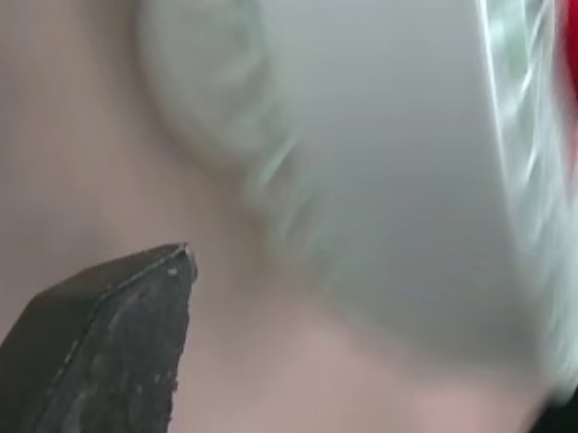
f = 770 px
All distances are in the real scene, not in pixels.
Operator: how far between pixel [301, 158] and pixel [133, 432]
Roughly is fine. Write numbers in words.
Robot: four centimetres
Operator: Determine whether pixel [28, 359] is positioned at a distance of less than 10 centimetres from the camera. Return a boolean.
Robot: true
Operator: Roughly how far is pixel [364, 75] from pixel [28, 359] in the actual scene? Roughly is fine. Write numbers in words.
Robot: four centimetres
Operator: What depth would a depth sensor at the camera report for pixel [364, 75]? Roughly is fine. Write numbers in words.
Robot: nine centimetres
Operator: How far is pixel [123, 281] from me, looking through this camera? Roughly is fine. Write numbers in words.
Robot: eight centimetres
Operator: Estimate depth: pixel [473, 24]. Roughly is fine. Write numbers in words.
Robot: eight centimetres
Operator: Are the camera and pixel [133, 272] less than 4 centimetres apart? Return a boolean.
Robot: false
